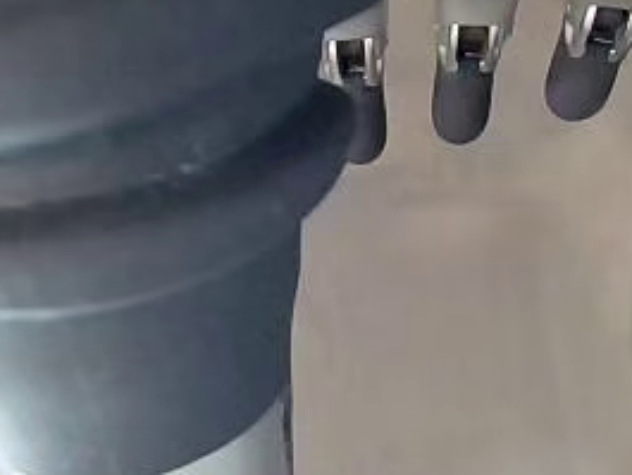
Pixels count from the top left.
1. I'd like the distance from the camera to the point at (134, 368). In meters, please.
0.06 meters.
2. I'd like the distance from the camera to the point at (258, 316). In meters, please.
0.07 meters.
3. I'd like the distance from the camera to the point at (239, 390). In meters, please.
0.07 meters.
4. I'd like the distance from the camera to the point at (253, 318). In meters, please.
0.07 meters.
